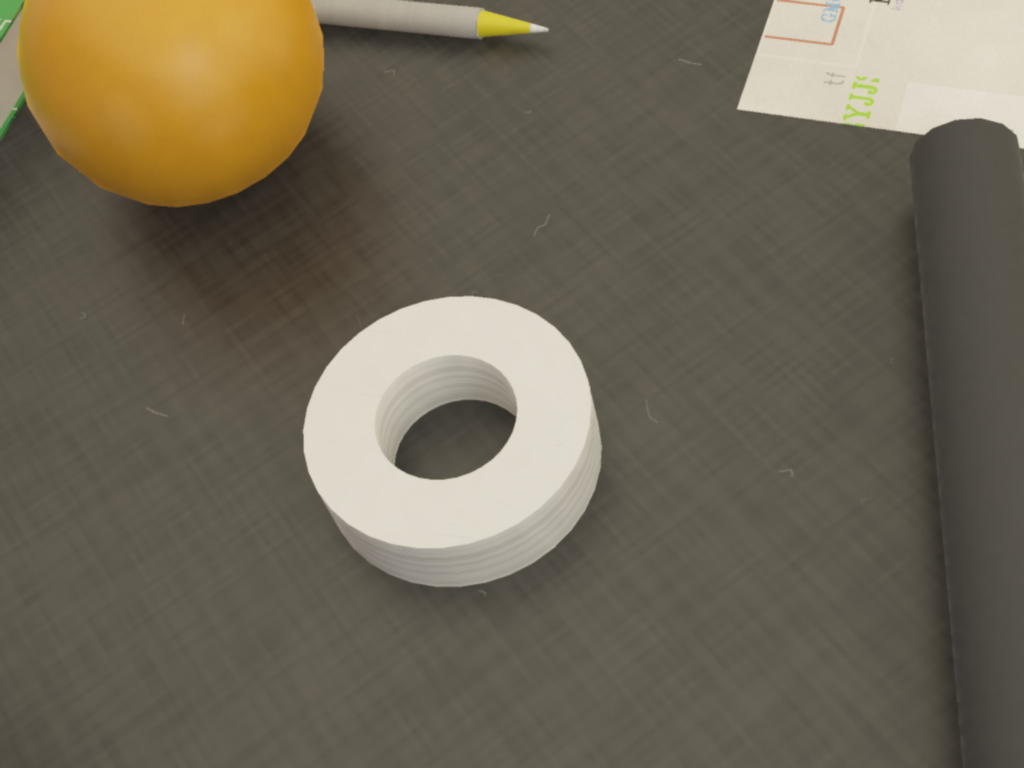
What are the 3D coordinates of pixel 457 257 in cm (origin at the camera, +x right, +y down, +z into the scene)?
(-1.4, -3.2, 37.9)

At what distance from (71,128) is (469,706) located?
167 mm

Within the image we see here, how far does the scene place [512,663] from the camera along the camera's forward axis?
318mm

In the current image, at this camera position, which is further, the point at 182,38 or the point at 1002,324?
the point at 182,38

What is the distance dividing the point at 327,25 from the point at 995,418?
22.7 cm

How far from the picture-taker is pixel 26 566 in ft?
1.152

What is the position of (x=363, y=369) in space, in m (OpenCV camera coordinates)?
(-0.034, -0.003, 0.342)

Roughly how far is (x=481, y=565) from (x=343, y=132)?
143mm

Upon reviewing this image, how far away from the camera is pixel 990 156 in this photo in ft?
1.104

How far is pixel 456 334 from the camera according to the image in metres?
0.342

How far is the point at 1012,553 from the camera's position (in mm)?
285

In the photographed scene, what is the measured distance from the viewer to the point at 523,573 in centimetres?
32.9

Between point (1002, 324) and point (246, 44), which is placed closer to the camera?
point (1002, 324)

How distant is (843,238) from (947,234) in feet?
0.119

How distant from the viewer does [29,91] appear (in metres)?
0.366

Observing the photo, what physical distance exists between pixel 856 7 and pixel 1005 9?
0.124ft

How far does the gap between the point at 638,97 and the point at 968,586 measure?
0.167 m

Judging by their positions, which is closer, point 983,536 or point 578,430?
point 983,536

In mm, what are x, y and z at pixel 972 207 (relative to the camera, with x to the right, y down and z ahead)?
(100, -38, 329)

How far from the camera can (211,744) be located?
319mm

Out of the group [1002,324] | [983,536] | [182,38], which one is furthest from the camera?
[182,38]

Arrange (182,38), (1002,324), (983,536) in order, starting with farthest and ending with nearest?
1. (182,38)
2. (1002,324)
3. (983,536)

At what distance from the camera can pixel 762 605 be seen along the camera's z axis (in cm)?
31.5
